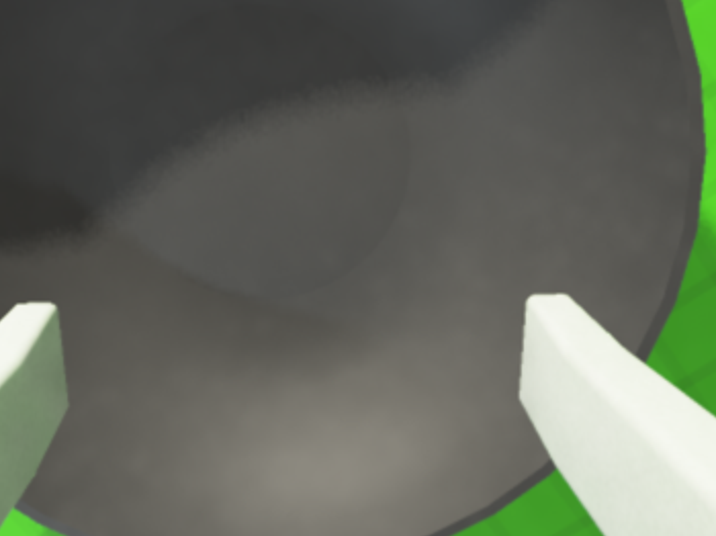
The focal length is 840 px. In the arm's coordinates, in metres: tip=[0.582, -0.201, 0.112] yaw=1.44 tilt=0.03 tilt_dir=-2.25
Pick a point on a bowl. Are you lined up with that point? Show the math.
Bowl: at (252, 164)
Going straight down, the gripper lands at: (300, 196)
Gap right in the picture ~ -0.012 m
Gap up in the picture ~ 0.008 m
Picture right, in the arm's axes = (cos(yaw), sin(yaw)) = (cos(1.44), sin(1.44)) = (0.130, 0.991)
Picture up, in the arm's axes = (-sin(yaw), cos(yaw)) = (-0.991, 0.130)
Move = gap right * picture right + gap up * picture up = -0.012 * (0.130, 0.991) + 0.008 * (-0.991, 0.130) = (-0.009, -0.011) m
Target = tip + move = (0.582, -0.201) + (-0.009, -0.011) = (0.573, -0.212) m
Distance to move = sqrt((-0.009)**2 + (-0.011)**2) = 0.014 m
Lined up (within 0.02 m)? 0.014 < 0.02, so yes
